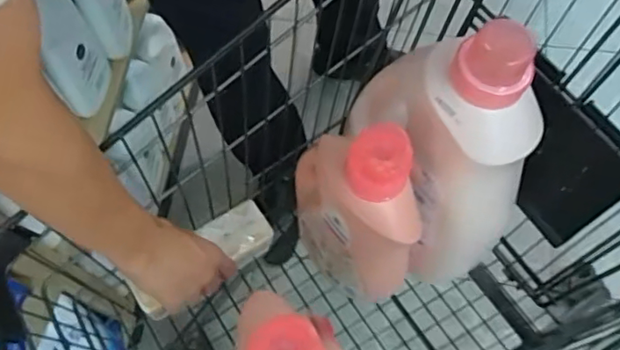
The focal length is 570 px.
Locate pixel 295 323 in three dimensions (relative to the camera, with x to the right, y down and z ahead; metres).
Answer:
(-0.011, 0.113, 0.437)

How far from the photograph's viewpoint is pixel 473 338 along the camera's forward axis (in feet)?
2.378

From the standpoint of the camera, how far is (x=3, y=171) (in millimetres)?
339

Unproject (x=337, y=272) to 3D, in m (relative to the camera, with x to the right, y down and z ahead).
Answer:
(0.033, 0.117, 0.692)

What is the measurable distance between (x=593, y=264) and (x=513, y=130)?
234 mm

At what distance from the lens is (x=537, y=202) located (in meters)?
0.642

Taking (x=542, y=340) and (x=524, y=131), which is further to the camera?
(x=542, y=340)

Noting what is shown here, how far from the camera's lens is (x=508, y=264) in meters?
0.759

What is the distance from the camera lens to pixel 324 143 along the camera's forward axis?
0.583m

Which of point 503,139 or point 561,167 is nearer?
point 503,139

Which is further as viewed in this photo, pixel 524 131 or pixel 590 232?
pixel 590 232

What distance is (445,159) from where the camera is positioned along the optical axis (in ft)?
1.823

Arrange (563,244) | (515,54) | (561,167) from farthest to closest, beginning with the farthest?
(563,244)
(561,167)
(515,54)

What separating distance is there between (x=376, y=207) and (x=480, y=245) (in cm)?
15.7

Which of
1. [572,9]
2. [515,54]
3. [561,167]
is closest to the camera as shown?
[515,54]

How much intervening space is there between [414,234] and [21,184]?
357 mm

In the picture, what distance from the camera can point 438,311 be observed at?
74.3 cm

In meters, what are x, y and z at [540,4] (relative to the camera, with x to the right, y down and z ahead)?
(0.222, -0.163, 0.551)

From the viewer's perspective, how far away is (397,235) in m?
0.566

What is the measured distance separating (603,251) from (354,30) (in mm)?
457

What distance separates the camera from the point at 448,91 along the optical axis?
0.508 m

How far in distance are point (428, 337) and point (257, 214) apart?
0.883 feet

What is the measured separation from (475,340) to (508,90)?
36.5cm
